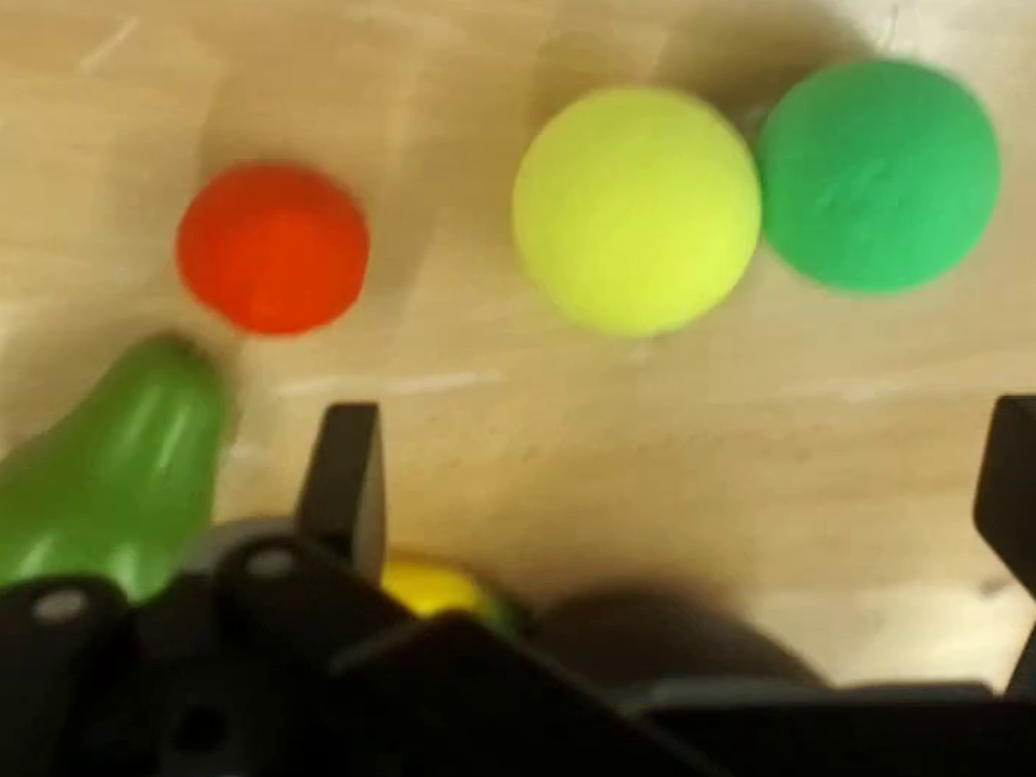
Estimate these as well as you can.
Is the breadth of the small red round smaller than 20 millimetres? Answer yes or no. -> no
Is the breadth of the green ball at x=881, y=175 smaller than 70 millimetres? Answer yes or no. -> yes
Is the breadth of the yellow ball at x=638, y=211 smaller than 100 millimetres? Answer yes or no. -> yes
